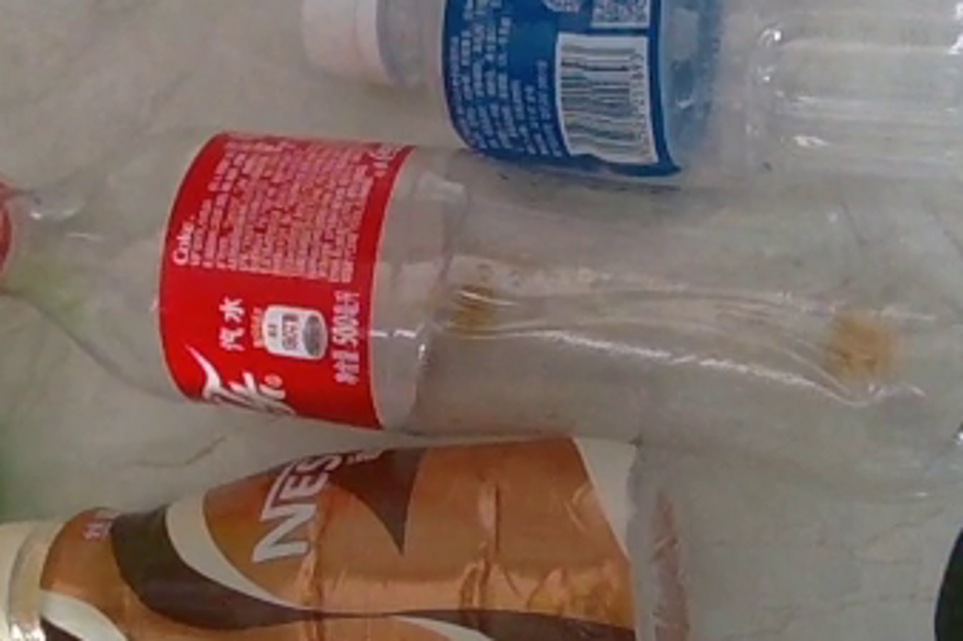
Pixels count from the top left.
Input: Is pulling the brown coffee bottle at (354, 599) to the left in the photo a way to move it away from the blue-labelled bottle at (725, 29)?
Options: no | yes
Output: yes
Input: If this photo were printed on clear film and viewed from the front, would the blue-labelled bottle at (725, 29) be on the left or right of the red-labelled bottle at (554, 314)?
Options: right | left
Output: right
Input: If this picture were rotated 90 degrees counterclockwise, which of the red-labelled bottle at (554, 314) or the brown coffee bottle at (354, 599) would be further left?
Options: the red-labelled bottle | the brown coffee bottle
Output: the red-labelled bottle
Input: Using column numbers that increase to the right, is the column of the brown coffee bottle at (354, 599) the bigger number compared with the red-labelled bottle at (554, 314)?
Options: no | yes
Output: no
